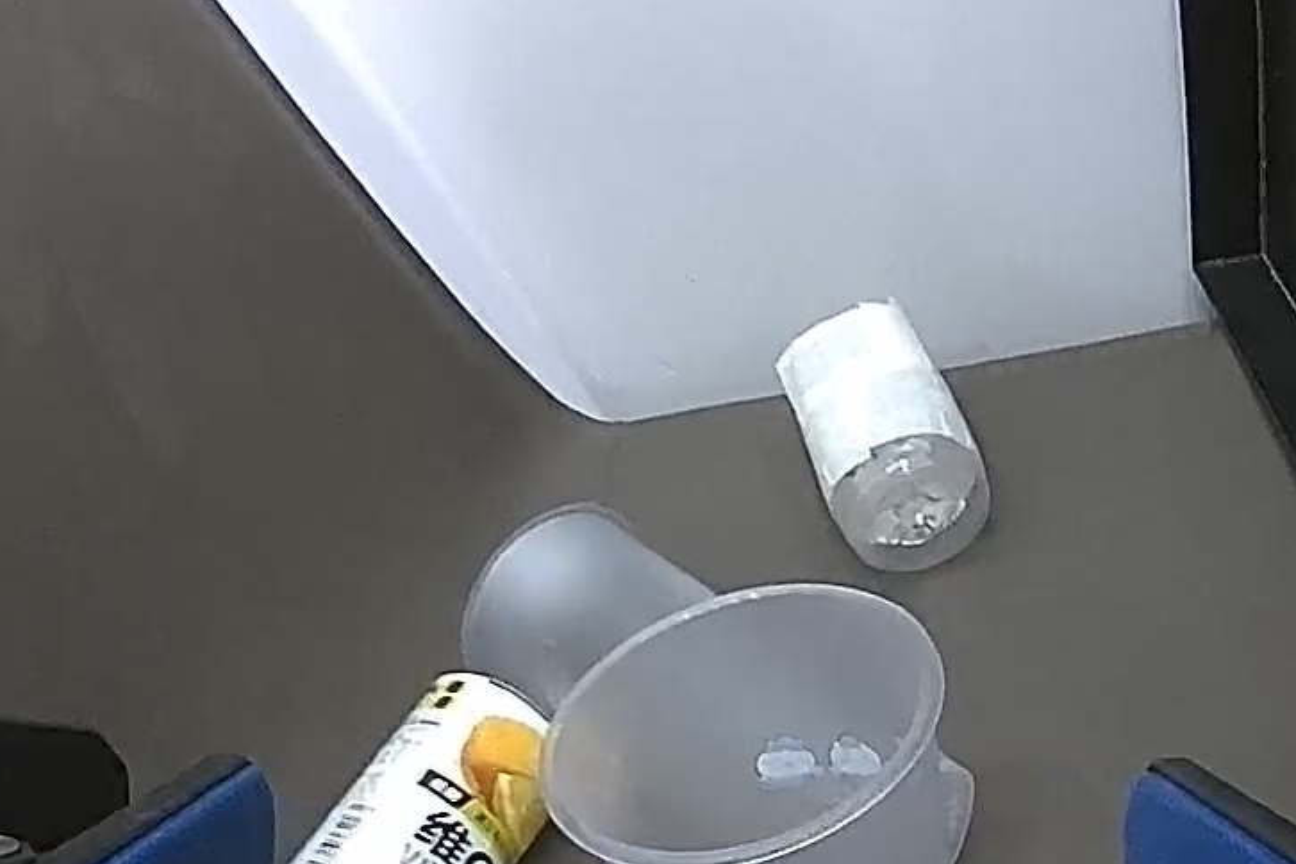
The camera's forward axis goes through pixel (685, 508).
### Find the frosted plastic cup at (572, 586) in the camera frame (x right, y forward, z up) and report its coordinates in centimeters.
-4.0, 46.5, -3.5

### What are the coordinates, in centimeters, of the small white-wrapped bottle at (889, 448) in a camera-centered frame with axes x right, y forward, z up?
7.5, 48.4, 1.4

